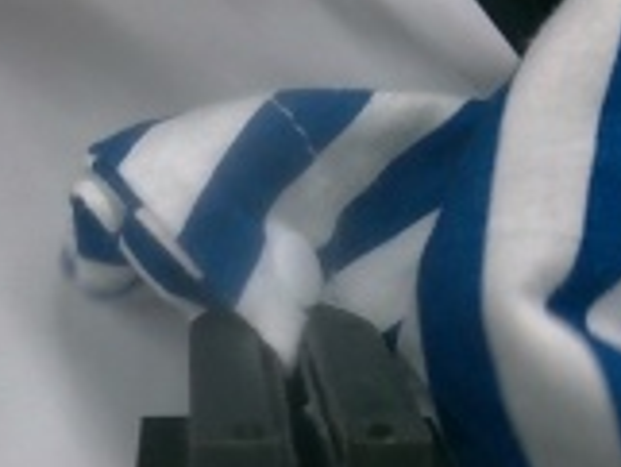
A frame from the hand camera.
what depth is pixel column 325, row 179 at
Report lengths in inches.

Close to 5.0 in.

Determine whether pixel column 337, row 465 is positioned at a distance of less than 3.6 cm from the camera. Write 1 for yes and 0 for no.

0

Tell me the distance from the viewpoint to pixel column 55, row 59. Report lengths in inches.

Roughly 6.4 in from the viewpoint.

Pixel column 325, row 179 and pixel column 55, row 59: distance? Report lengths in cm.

~6.9 cm

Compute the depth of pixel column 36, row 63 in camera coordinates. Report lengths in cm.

16.2 cm from the camera.

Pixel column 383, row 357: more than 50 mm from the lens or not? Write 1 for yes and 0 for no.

1

